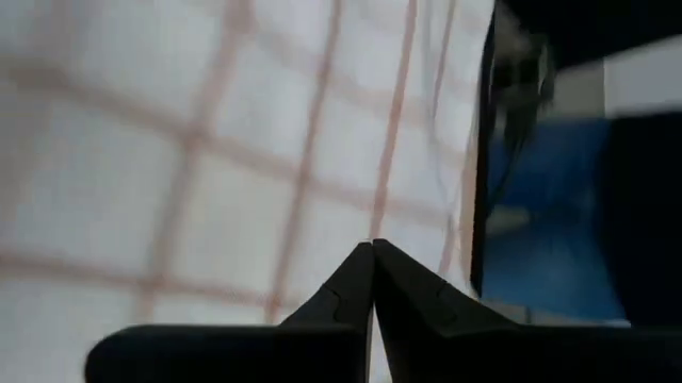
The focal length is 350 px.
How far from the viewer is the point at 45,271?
117mm

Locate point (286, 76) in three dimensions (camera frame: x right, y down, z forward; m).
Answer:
(-0.030, -0.062, 0.181)

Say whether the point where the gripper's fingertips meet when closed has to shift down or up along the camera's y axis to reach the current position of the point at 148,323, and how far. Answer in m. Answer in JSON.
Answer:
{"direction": "down", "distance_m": 0.032}

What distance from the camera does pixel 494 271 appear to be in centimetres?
72.5

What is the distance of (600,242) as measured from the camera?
59.6cm

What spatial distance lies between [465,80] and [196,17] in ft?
0.72

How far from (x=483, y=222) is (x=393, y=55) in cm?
15.9

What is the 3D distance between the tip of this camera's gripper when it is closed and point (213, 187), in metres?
0.09

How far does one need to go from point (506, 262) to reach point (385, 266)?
0.71 meters

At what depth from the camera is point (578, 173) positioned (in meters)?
0.64

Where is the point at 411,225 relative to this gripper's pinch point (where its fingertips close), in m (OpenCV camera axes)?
(0.037, 0.002, 0.129)

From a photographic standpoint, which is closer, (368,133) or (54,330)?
(54,330)

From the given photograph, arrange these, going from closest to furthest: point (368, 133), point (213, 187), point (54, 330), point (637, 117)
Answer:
point (54, 330) → point (213, 187) → point (368, 133) → point (637, 117)

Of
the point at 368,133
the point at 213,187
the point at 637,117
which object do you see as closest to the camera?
the point at 213,187

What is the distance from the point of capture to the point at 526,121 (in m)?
0.29

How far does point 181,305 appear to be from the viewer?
144 millimetres

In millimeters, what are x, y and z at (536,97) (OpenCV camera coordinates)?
(157, -79, 279)

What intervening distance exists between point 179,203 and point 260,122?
5.5 cm

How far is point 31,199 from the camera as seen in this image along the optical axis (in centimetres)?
11.6

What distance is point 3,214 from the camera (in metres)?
0.11

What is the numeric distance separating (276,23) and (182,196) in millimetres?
101

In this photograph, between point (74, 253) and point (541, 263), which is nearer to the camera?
point (74, 253)

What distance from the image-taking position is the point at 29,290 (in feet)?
0.38

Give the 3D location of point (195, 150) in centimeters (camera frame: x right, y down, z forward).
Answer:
(-6.5, -1.9, 15.0)

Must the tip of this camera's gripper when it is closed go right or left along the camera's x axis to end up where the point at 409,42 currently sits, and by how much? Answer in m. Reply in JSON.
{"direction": "right", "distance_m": 0.037}

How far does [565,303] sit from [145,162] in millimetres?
729
